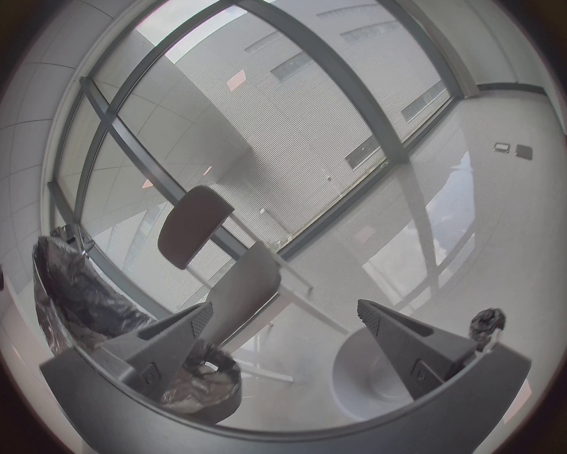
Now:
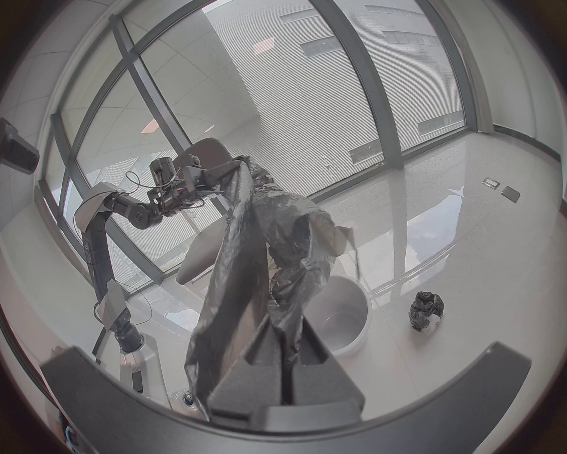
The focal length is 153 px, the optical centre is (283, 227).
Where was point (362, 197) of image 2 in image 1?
[378, 205]
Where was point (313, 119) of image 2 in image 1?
[303, 137]
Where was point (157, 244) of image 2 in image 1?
[173, 296]
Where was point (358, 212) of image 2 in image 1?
[378, 223]
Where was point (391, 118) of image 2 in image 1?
[382, 112]
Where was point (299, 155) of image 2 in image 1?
[298, 177]
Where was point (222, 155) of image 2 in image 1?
[215, 201]
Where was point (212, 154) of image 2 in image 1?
[204, 202]
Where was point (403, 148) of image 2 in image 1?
[402, 140]
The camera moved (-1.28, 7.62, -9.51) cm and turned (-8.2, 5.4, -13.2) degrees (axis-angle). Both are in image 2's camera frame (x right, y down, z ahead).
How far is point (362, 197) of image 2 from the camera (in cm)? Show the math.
Match in image 1: (378, 205)
Lens distortion: too large to triangulate
Estimated depth ≈ 103.1 cm
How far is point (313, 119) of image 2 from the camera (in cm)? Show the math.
Match in image 1: (303, 137)
Lens distortion: too large to triangulate
Estimated depth ≈ 100.6 cm
